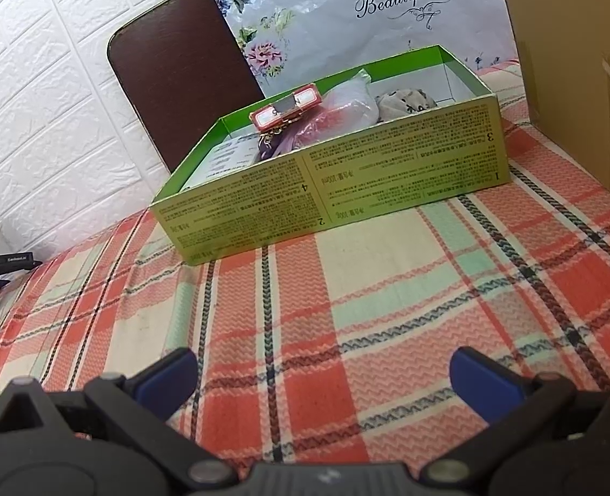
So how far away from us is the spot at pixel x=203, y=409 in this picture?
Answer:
About 20.2 centimeters.
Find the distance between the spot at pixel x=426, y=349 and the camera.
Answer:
Somewhere near 18.2 centimeters.
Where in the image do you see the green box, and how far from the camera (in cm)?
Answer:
x=334, y=193, 28.1 centimeters
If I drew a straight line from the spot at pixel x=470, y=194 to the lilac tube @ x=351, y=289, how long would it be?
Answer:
No lilac tube in view, so I can't say.
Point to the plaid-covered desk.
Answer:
x=426, y=296
